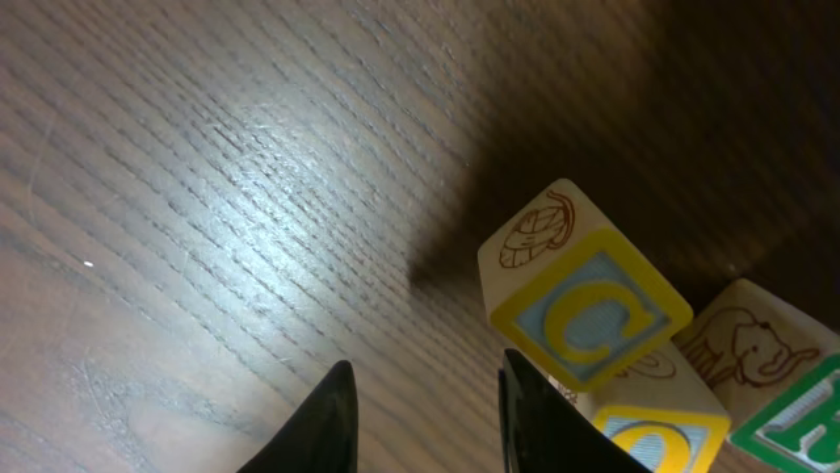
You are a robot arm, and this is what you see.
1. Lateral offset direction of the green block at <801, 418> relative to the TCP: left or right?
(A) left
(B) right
B
